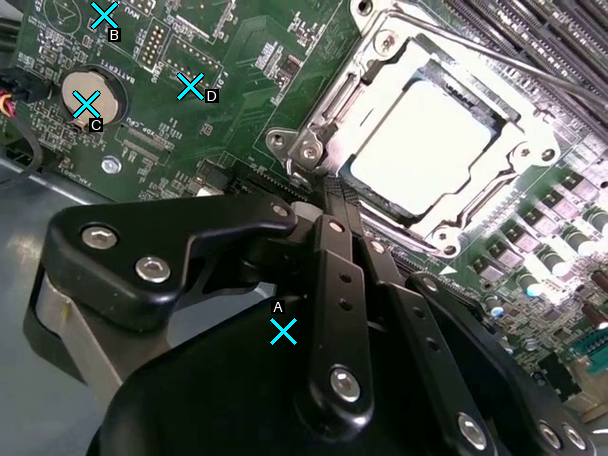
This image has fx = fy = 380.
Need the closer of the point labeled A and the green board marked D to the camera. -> the point labeled A
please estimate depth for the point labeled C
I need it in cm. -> 13.7 centimeters
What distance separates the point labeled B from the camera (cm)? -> 12.8 centimeters
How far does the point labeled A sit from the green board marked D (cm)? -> 10.3 centimeters
